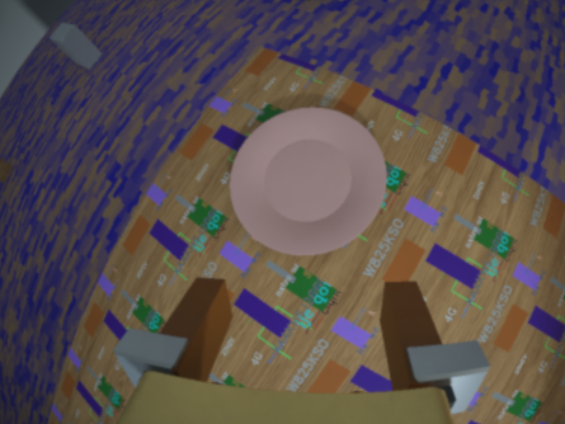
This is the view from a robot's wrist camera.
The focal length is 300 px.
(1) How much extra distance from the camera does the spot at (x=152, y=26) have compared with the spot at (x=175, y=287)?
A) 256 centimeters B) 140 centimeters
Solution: B
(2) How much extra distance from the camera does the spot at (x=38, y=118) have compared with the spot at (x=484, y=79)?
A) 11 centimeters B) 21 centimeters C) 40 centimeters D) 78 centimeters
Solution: D
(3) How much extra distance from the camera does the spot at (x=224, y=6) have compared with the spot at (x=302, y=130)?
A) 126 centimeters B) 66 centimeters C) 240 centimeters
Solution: A
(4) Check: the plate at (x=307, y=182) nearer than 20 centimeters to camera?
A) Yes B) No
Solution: B
